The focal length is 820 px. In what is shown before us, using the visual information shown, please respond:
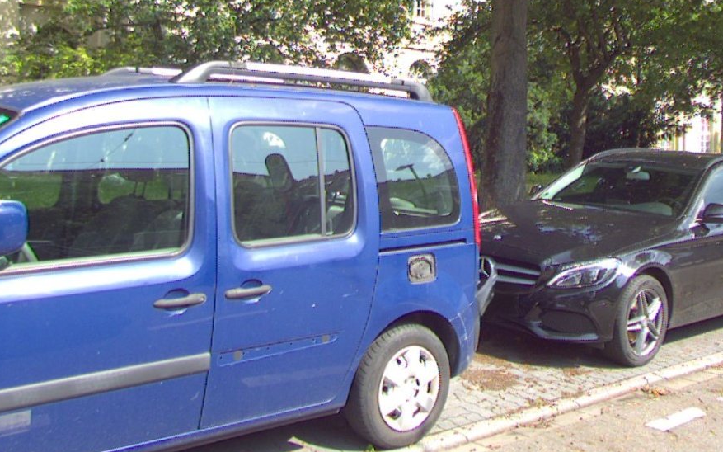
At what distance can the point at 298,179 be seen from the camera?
5473 millimetres

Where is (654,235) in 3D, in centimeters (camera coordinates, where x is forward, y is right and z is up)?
(614, 216, -6)

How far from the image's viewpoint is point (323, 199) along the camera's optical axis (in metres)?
4.43

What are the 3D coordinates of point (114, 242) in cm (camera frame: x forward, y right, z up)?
(423, -128, -8)

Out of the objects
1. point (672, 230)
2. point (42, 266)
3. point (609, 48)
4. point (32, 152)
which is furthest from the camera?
point (609, 48)

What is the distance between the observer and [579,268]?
19.3ft

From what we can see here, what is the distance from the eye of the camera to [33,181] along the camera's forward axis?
2.99 metres

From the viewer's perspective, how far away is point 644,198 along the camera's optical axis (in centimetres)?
803

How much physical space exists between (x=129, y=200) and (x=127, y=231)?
267 millimetres

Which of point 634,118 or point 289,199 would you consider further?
point 634,118

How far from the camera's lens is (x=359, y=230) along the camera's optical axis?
3903mm

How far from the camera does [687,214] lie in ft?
21.0

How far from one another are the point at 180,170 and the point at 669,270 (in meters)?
4.15

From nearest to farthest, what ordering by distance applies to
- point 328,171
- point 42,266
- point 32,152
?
point 32,152
point 328,171
point 42,266

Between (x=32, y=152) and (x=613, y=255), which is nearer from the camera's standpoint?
(x=32, y=152)

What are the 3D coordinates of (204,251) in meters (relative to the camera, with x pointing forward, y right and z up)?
(5.09, -0.98, -0.15)

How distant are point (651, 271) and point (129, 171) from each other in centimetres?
402

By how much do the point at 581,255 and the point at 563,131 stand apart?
91.8 ft

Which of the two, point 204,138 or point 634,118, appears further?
point 634,118

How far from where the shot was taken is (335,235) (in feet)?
12.7

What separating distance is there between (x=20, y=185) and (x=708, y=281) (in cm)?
526

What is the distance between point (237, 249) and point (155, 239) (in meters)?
0.97

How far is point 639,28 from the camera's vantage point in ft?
64.2
